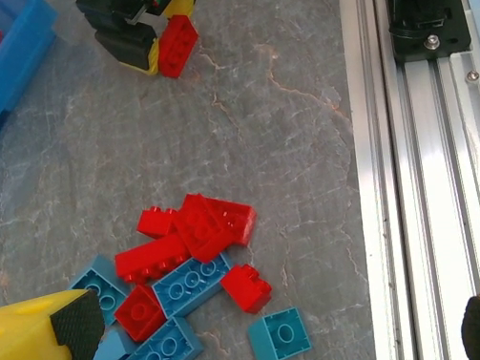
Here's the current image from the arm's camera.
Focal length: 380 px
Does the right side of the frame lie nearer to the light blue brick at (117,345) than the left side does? no
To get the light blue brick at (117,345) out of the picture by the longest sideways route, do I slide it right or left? right
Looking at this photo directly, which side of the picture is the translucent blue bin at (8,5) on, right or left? left
